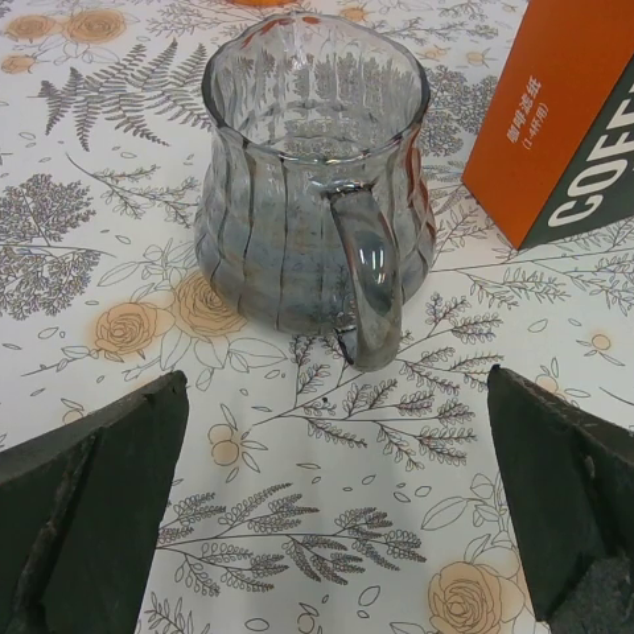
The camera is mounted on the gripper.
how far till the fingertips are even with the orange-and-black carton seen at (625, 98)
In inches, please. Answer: 3.8 inches along the approach axis.
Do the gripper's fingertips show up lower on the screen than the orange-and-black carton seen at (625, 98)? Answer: Yes.
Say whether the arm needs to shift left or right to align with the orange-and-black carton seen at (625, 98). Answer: Right, I think.
